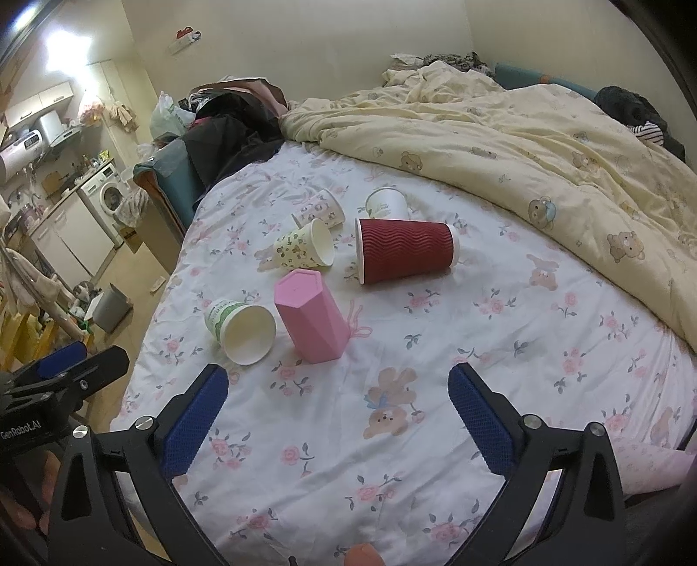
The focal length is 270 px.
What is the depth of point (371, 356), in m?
0.284
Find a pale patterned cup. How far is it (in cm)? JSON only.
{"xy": [308, 246], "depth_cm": 35.1}
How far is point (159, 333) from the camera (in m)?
0.350
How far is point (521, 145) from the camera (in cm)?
41.2
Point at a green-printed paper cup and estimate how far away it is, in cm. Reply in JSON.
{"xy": [243, 329], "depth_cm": 28.8}
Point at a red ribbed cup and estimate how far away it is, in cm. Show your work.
Position in the image: (390, 248)
Edges: (407, 220), (407, 276)
Apparent span = 276 − 220 = 56 px
Real span ≈ 6.9 cm
Distance from the camera = focal length × real span ÷ apparent span = 270 × 6.9 ÷ 56 = 33.3 cm
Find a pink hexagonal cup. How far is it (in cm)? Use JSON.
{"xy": [318, 329], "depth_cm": 25.7}
